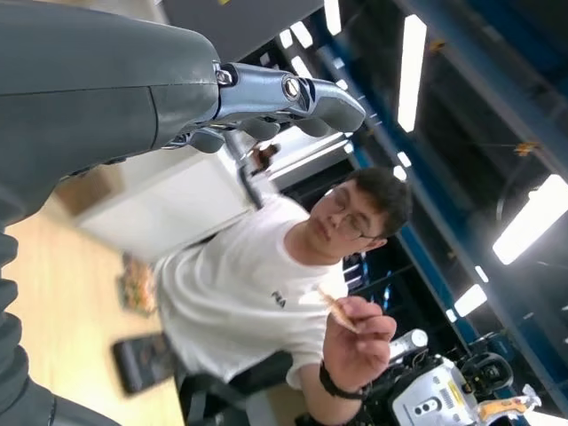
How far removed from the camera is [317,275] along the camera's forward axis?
85.5cm

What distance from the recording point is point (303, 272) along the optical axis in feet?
2.795

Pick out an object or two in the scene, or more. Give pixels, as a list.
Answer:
- card (331, 306)

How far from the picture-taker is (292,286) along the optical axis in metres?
0.850

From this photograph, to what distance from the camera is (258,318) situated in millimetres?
838

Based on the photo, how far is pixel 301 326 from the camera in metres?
0.824

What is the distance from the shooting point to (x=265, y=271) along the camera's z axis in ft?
2.823

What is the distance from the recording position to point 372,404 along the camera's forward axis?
1.968 m
